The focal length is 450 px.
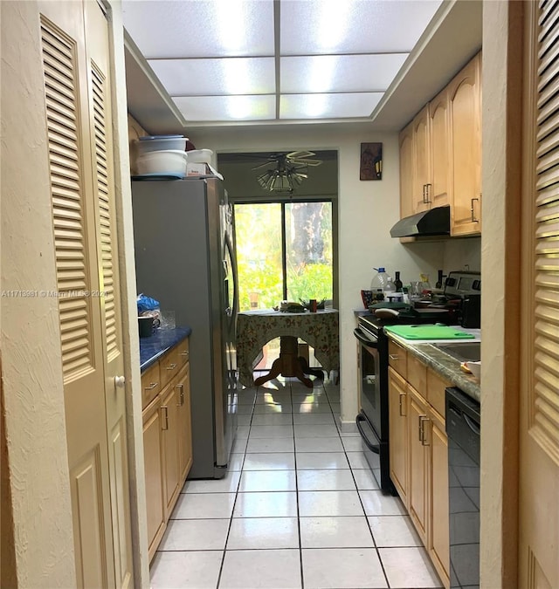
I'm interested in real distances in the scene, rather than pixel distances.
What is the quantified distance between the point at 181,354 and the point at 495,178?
196 cm

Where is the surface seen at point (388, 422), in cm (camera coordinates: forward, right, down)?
(246, 60, 71)

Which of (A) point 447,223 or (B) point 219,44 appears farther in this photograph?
(A) point 447,223

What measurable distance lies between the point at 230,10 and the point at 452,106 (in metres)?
1.30

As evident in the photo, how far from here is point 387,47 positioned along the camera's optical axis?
6.92ft

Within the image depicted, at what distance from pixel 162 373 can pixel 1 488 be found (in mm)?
1468

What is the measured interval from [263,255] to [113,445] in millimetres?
4395

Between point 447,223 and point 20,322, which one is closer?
point 20,322

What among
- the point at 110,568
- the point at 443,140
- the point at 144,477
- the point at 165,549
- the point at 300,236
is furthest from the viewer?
the point at 300,236

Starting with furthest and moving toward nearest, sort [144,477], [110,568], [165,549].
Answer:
[165,549]
[144,477]
[110,568]

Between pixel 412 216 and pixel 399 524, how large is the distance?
1813mm

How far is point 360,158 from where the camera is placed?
336 cm

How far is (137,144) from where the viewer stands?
263cm

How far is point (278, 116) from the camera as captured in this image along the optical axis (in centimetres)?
304

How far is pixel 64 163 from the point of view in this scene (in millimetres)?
1026

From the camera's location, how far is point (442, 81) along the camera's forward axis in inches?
95.9

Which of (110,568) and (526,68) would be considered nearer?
(526,68)

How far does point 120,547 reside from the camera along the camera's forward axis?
52.2 inches

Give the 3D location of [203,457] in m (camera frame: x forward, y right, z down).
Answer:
(2.68, -0.46, 0.98)

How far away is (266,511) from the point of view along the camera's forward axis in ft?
7.57

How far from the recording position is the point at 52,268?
0.80 m

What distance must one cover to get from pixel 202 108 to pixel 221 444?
2110mm

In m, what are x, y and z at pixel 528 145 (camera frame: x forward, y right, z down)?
(0.73, 0.41, -0.24)
